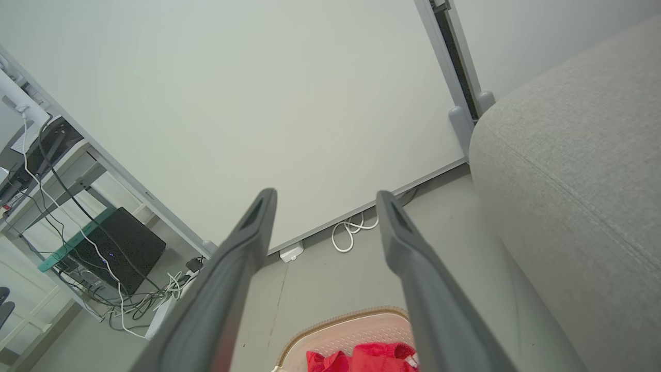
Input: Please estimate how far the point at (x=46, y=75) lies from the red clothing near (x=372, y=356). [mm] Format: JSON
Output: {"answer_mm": 1085}
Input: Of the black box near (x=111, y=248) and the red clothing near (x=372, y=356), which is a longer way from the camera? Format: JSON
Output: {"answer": "black box"}
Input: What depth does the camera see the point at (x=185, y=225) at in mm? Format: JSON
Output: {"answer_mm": 939}
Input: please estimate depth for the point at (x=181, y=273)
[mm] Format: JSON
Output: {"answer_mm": 1560}
